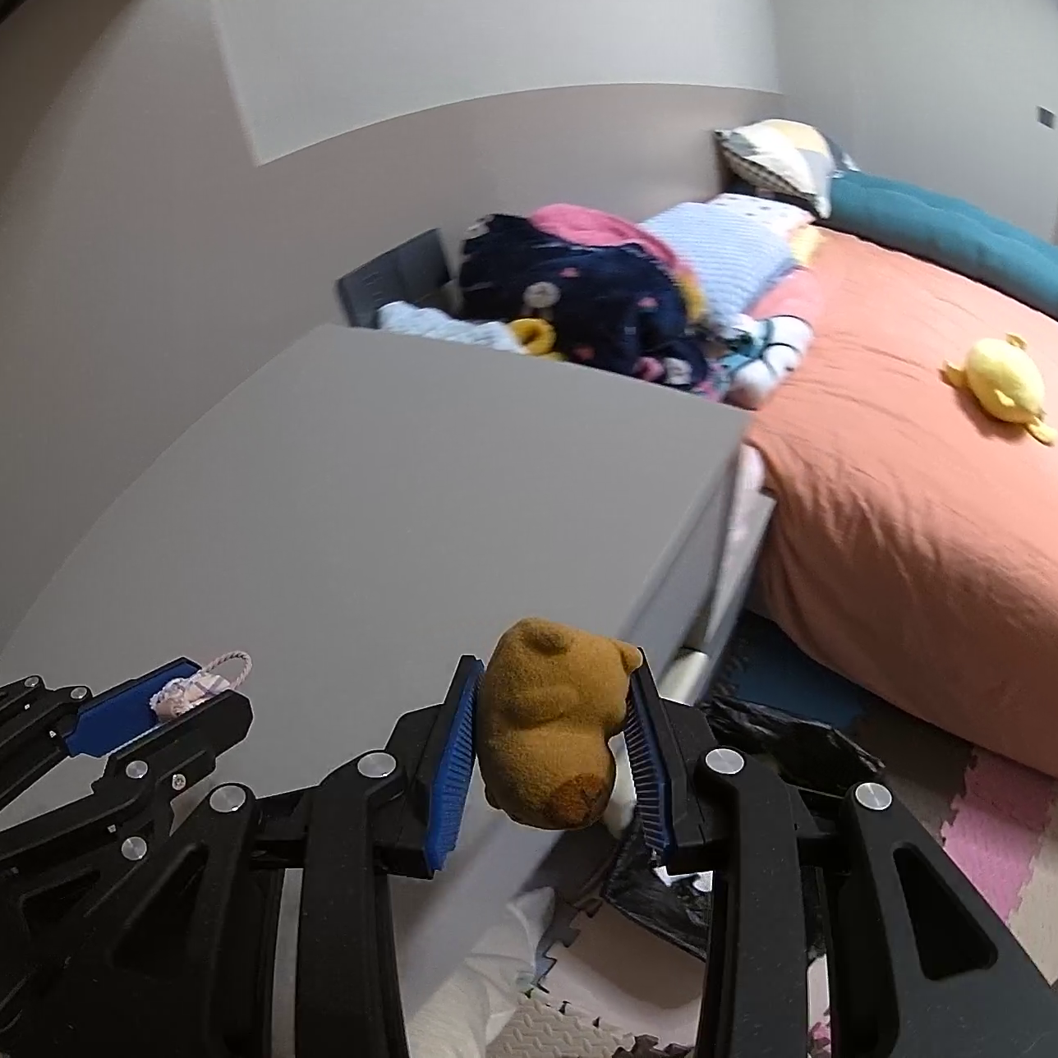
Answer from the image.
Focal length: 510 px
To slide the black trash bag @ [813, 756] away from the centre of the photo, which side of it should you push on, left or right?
left
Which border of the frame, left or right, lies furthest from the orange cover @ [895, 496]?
left
